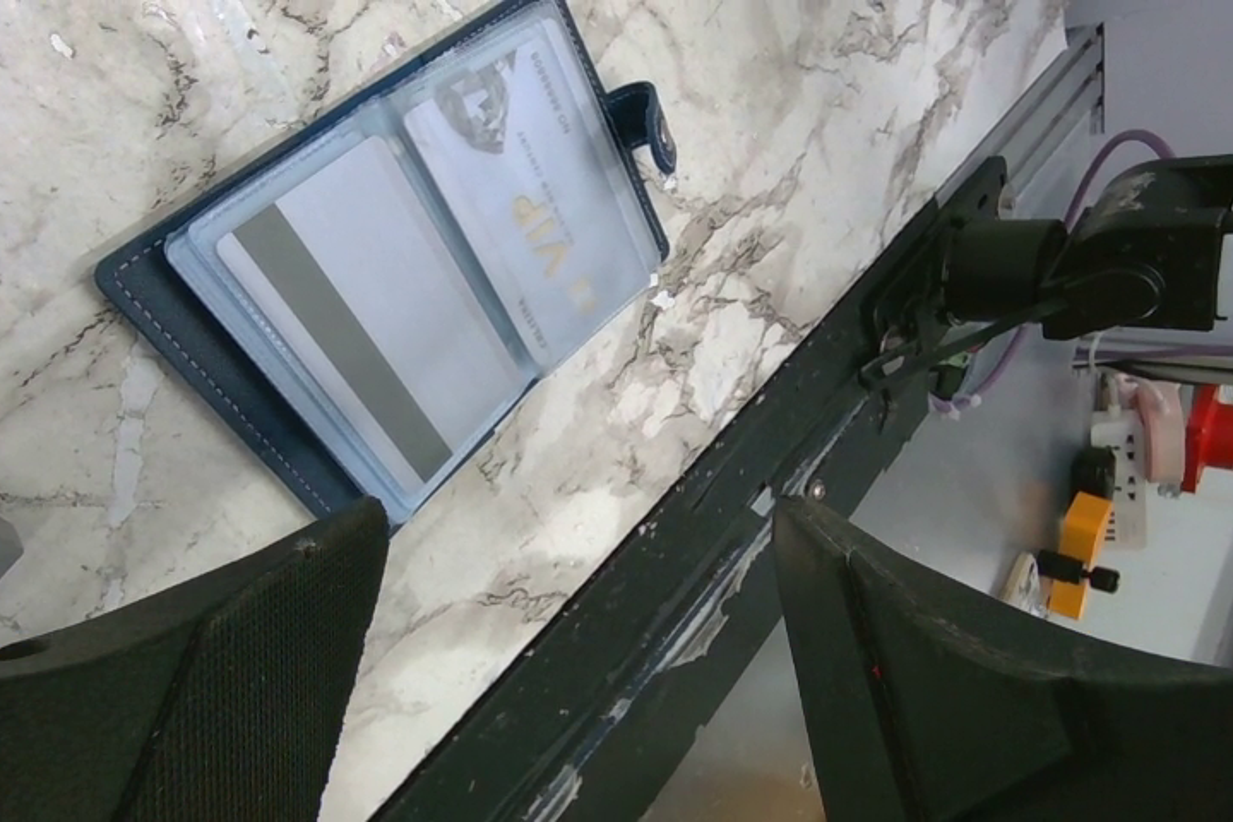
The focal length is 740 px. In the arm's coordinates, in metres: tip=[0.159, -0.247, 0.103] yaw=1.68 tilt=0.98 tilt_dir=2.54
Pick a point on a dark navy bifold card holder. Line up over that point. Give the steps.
Dark navy bifold card holder: pixel (473, 153)
Going straight down, the gripper lands at: (381, 446)
Offset right in the picture ~ 0.034 m
Offset up in the picture ~ 0.081 m
Picture right, in the arm's axes = (cos(yaw), sin(yaw)) = (cos(1.68), sin(1.68)) = (-0.109, 0.994)
Picture up, in the arm's axes = (-sin(yaw), cos(yaw)) = (-0.994, -0.109)
Move = offset right * picture right + offset up * picture up = 0.034 * (-0.109, 0.994) + 0.081 * (-0.994, -0.109) = (-0.084, 0.025) m
Target = tip + move = (0.159, -0.247) + (-0.084, 0.025) = (0.075, -0.222) m
Length of the move = sqrt((-0.084)**2 + 0.025**2) = 0.088 m
Already lined up (within 0.02 m)? 0.088 >= 0.02, so no
